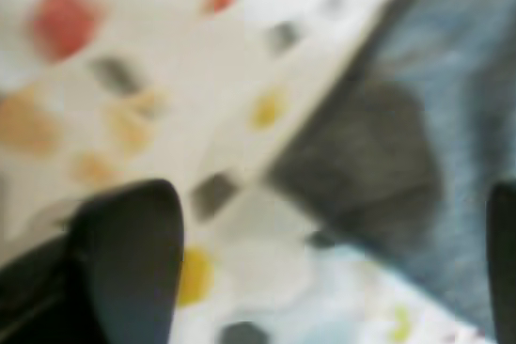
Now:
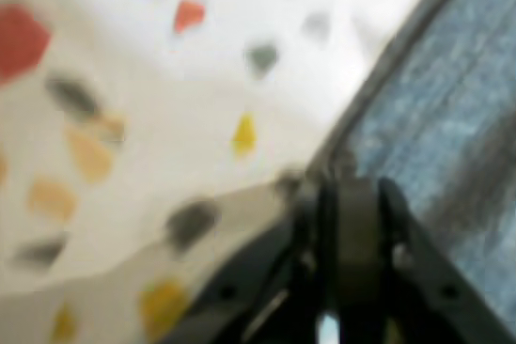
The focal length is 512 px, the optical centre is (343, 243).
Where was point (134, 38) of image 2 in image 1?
[170, 19]
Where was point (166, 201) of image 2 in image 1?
[197, 170]
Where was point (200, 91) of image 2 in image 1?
[229, 67]
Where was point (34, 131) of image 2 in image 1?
[81, 105]
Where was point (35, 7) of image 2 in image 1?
out of view
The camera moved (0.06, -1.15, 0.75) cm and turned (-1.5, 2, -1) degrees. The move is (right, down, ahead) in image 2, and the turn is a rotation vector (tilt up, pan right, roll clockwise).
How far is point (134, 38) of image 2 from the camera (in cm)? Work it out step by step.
Match in image 1: (170, 19)
Lens distortion: small
Corrected for the turn = (170, 19) rotated by (1.5, -2, 1) degrees = (152, -3)
Disparity in y = -3 - 38 = -41 px
Pixels from centre = -3 - 243 = -246 px
Depth = (focal length * move down - pixels from centre * move ahead) / disparity = (512 * (-1.15) - (-246) * 0.75) / (-41) = (-588.8 - (-184.5)) / (-41) = -404.3 / (-41) = 9.9 cm
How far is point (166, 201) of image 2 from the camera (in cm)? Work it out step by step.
Match in image 1: (197, 170)
Lens distortion: small
Corrected for the turn = (197, 170) rotated by (1.5, -2, 1) degrees = (178, 153)
Disparity in y = 153 - 201 = -48 px
Pixels from centre = 153 - 243 = -90 px
Depth = (focal length * move down - pixels from centre * move ahead) / disparity = (512 * (-1.15) - (-90) * 0.75) / (-48) = (-588.8 - (-67.5)) / (-48) = -521.3 / (-48) = 10.9 cm
